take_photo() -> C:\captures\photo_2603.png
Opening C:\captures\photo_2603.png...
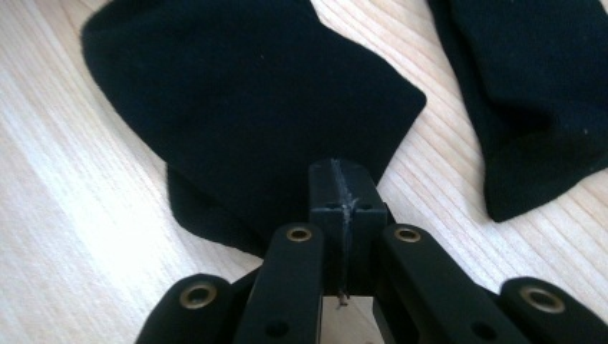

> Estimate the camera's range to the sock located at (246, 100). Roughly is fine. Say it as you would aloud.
Four inches
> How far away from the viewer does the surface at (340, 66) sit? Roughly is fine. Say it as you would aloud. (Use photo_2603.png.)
Five inches
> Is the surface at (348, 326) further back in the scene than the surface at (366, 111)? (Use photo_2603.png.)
No
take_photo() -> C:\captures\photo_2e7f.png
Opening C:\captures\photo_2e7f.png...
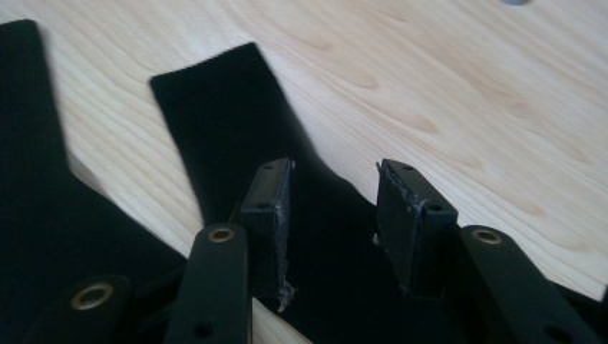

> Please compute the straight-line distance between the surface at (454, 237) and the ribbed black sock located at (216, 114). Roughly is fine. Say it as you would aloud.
Six inches
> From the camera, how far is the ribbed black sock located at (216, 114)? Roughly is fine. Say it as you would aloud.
Seven inches
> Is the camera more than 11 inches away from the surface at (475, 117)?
No
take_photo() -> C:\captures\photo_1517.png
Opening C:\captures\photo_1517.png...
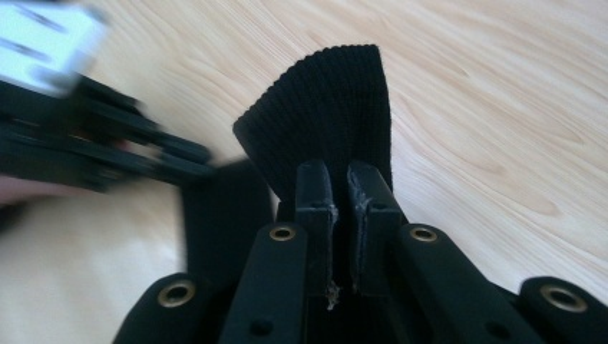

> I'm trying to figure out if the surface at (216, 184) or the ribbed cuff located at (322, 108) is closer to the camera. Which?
The ribbed cuff located at (322, 108)
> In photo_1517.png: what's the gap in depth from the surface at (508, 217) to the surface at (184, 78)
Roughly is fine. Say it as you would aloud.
Four inches
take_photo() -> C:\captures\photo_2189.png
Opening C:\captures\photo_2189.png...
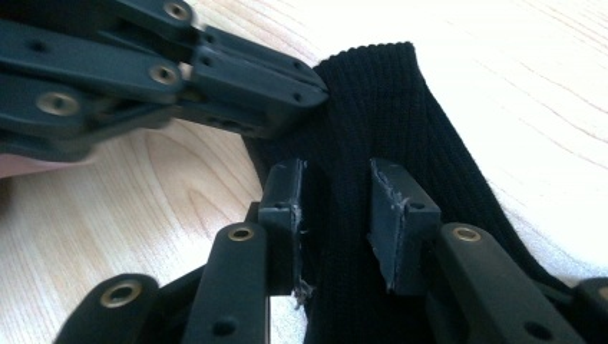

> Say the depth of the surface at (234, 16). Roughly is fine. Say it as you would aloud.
Six inches
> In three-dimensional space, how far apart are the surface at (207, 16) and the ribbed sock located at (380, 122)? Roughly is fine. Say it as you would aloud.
Five inches
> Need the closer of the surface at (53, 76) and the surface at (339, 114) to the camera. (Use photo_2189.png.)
The surface at (53, 76)
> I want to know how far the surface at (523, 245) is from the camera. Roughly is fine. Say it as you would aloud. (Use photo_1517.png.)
Eight inches
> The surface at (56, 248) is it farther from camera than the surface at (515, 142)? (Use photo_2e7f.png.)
No
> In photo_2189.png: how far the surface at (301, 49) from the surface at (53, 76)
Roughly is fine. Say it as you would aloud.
Four inches
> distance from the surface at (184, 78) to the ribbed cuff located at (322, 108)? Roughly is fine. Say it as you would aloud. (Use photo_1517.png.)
Ten inches
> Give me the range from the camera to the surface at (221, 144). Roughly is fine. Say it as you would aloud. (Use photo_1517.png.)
Ten inches
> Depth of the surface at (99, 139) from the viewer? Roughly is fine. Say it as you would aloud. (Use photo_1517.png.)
Eight inches
